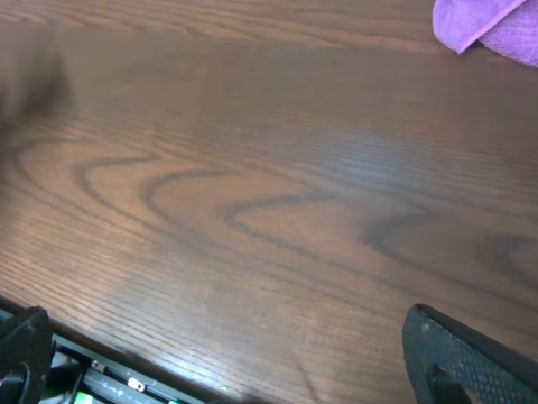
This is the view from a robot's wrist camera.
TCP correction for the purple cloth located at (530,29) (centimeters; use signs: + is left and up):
-28, 8
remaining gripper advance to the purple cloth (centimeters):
30
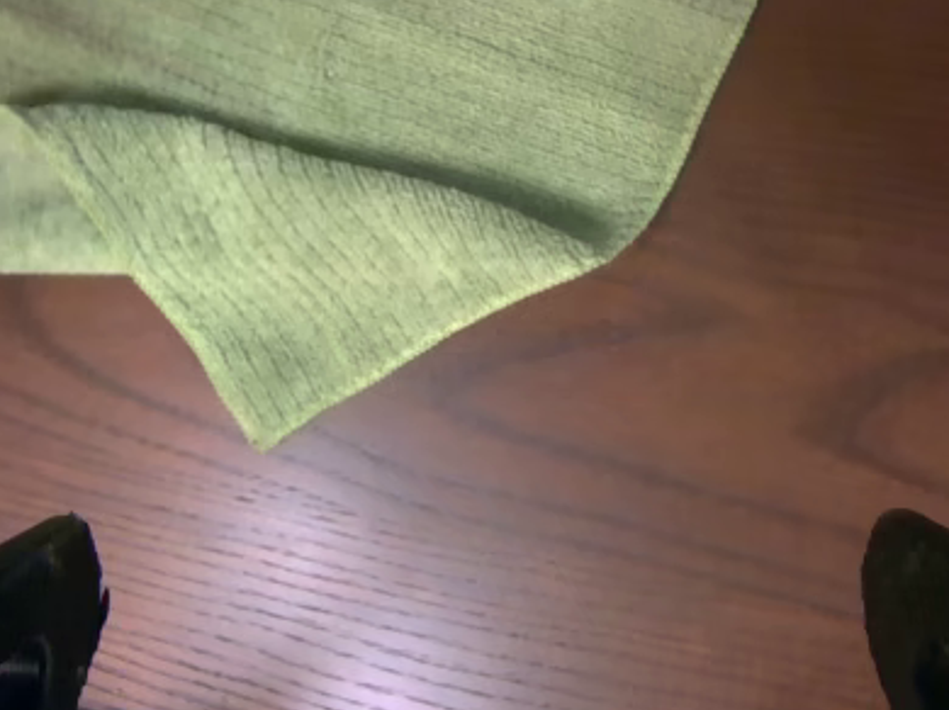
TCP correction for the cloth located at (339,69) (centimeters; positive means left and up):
5, 2
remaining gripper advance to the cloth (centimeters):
25
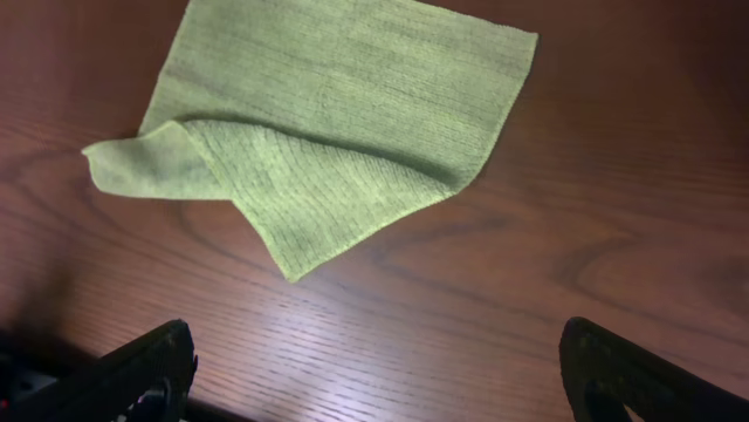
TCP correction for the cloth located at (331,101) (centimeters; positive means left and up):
3, 2
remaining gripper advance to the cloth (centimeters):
25
